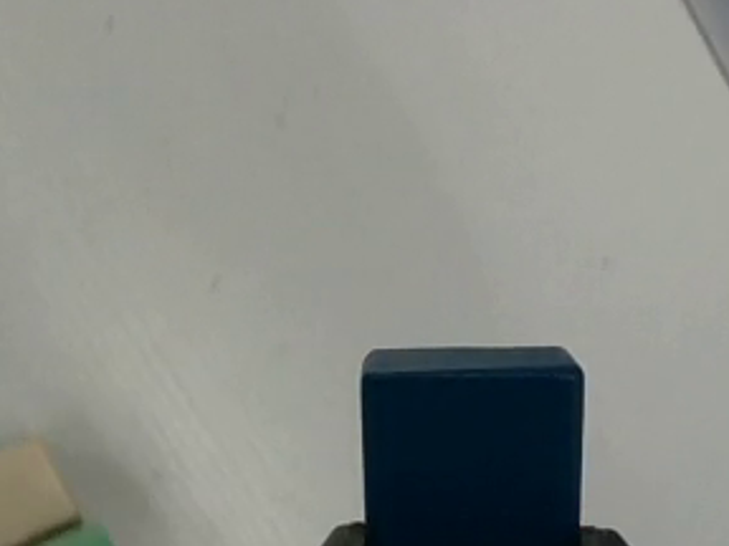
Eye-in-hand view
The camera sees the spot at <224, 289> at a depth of 40.5cm.
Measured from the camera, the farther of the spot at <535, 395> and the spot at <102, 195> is the spot at <102, 195>.
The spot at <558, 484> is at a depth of 12.7cm.
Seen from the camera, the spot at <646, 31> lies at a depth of 48.7cm.
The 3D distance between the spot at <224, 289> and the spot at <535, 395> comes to 29.0cm.
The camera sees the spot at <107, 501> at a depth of 37.8cm.
